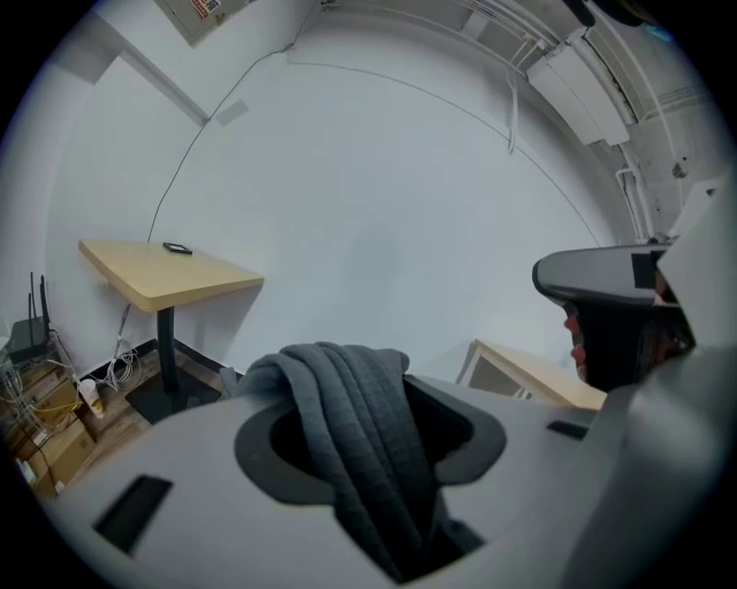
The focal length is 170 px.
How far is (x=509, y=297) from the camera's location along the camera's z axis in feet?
2.832

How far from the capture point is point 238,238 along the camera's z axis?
67.9 centimetres

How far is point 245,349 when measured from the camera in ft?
2.545

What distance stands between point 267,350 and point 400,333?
0.677 m

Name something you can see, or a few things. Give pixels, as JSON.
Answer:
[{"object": "clothing", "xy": [346, 404]}]

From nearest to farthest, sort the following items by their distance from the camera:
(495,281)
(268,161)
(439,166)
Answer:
(268,161) < (439,166) < (495,281)

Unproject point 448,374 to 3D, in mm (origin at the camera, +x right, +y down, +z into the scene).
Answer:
(457, 468, 910)

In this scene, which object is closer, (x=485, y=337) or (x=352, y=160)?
(x=352, y=160)

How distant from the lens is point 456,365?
0.904m

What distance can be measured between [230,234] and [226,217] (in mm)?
88

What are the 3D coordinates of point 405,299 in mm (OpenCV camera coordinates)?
(168, 25, 804)

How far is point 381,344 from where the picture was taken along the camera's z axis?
2.733ft

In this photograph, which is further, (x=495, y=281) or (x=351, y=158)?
(x=495, y=281)

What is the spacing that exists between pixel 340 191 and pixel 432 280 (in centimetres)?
58.5

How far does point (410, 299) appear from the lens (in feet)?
2.643

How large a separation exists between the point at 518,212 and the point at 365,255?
94.8 cm

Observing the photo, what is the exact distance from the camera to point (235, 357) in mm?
778

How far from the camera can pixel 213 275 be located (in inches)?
17.81
